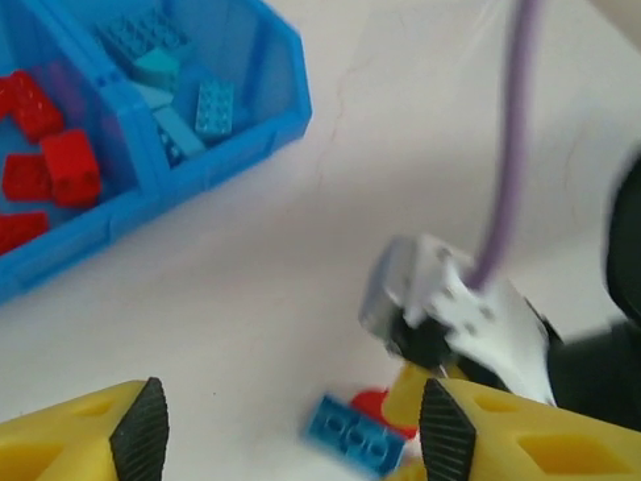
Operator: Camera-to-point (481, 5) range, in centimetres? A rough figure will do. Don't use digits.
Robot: seventy centimetres
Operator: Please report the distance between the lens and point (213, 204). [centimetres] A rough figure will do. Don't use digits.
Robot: forty-four centimetres
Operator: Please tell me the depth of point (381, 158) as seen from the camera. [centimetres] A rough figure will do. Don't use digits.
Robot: fifty-one centimetres
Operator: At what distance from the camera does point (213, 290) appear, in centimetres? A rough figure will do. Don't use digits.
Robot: forty centimetres
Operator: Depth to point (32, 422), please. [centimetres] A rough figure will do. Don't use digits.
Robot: seven centimetres
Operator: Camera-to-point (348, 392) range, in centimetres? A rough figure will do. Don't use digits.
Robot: thirty-nine centimetres
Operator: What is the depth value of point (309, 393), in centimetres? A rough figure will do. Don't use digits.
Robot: thirty-eight centimetres
